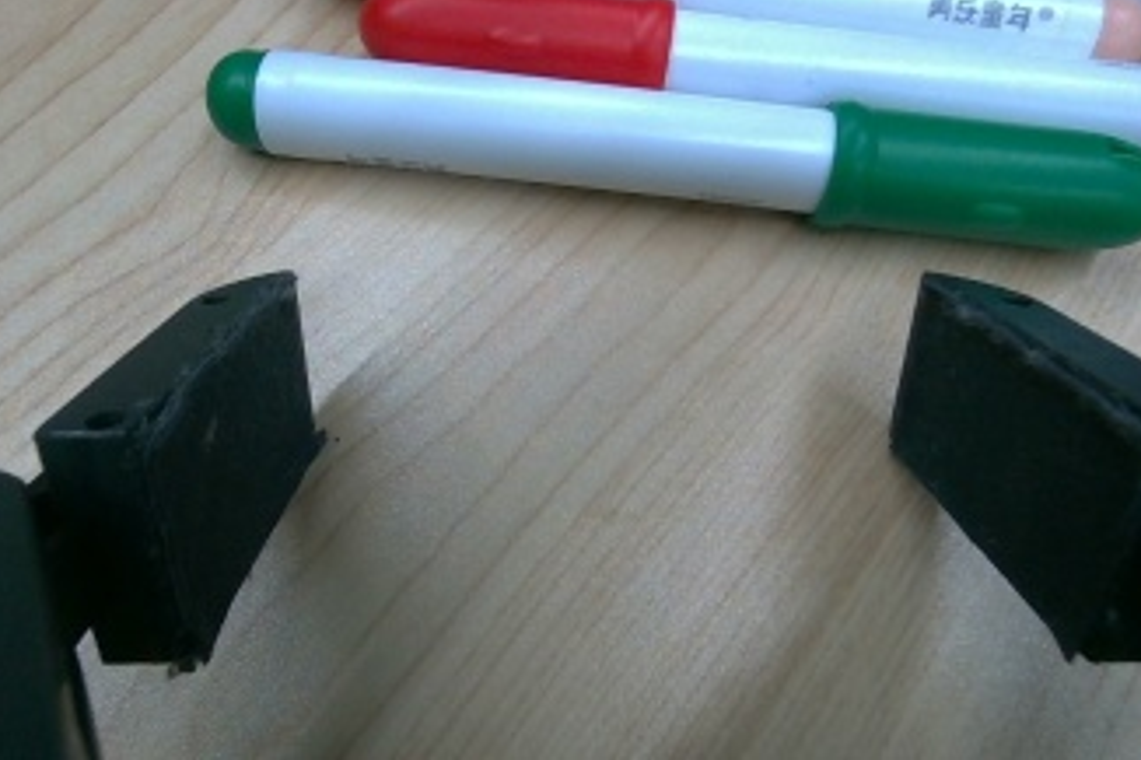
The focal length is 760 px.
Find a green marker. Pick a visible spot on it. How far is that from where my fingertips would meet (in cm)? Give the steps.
Where the fingertips would meet: pixel (617, 353), depth ≈ 11.2 cm
Green marker: pixel (1062, 190), depth ≈ 10.0 cm
Forward = object depth - fingertip depth = 10.0 - 11.2 = -1.2 cm
Right of the fingertips ≈ 5.8 cm
Down from the fingertips ≈ -2.2 cm
Total distance = √(forward² + right² + down²) = √((-1.2)² + 5.8² + (-2.2)²) = 6.3 cm
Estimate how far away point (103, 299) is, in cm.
10.8
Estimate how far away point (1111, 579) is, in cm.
6.0
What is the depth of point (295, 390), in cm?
8.4
